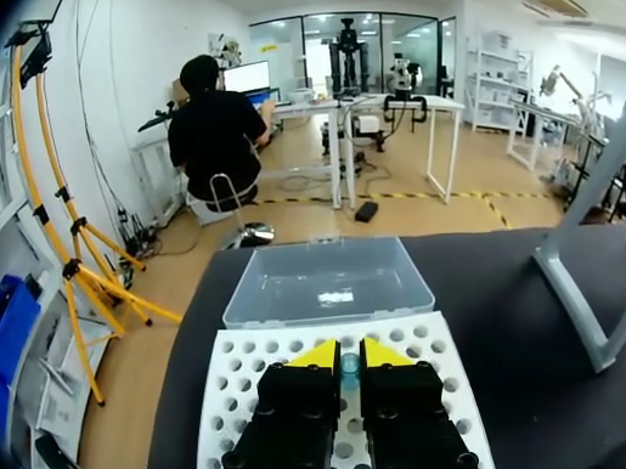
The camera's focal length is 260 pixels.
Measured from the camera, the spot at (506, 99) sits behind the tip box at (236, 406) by 2.93 meters.
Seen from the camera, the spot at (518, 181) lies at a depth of 1.91 meters.
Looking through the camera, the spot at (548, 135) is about 2.81 meters away.
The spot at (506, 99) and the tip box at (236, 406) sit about 5.01 meters from each other.
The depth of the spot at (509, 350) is 0.15 meters.
